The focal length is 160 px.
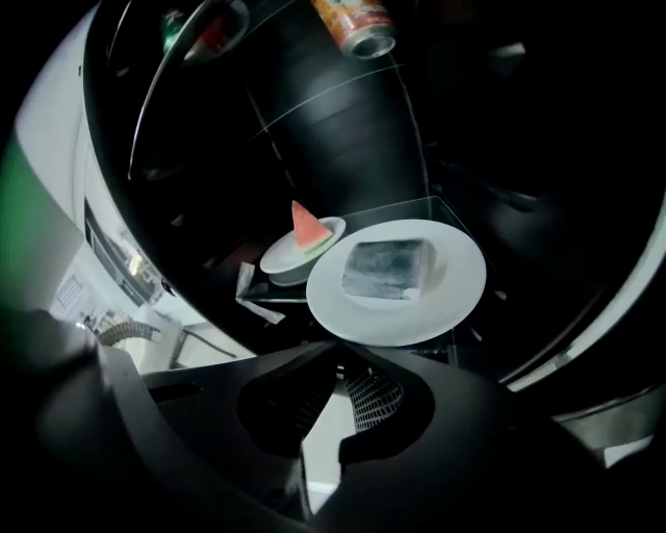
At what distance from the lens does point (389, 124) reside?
21.7cm

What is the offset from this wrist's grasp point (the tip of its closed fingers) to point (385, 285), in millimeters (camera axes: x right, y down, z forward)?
(41, -38, 13)

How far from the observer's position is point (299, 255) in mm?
218

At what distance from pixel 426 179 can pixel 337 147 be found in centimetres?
18.2

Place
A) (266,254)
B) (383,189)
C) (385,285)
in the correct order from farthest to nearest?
(383,189) → (266,254) → (385,285)

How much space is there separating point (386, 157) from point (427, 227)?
20.2cm

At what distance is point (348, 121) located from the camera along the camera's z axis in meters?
0.230

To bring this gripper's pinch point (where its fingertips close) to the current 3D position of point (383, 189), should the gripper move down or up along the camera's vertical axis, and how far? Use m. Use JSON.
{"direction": "up", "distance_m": 0.208}

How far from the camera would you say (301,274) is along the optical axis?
0.653 ft

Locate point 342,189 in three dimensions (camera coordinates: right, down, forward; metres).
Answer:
(0.003, -0.163, 0.319)

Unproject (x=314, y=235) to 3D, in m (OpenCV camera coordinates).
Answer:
(-0.036, -0.041, 0.208)

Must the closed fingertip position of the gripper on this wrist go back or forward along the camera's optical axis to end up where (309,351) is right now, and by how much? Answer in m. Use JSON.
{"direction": "back", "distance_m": 0.019}

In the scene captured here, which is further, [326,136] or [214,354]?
[214,354]

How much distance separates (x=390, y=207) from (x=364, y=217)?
0.050m

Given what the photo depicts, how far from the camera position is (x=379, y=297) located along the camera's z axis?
12.2 cm

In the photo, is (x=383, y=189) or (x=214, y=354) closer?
(x=383, y=189)

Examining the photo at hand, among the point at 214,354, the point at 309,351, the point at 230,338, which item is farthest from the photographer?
the point at 214,354

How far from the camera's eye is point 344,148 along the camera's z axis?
0.868ft

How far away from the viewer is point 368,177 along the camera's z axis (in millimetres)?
290

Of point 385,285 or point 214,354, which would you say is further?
point 214,354

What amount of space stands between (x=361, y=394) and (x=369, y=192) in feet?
1.076

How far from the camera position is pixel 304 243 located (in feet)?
0.691

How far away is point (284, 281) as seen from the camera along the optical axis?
20.8cm

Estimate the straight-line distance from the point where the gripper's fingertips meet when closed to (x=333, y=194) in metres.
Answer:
0.309

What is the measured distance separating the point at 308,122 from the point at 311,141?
0.126ft

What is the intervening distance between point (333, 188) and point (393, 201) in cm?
13.2

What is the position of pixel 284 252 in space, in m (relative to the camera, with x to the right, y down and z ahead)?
(-0.090, -0.021, 0.241)
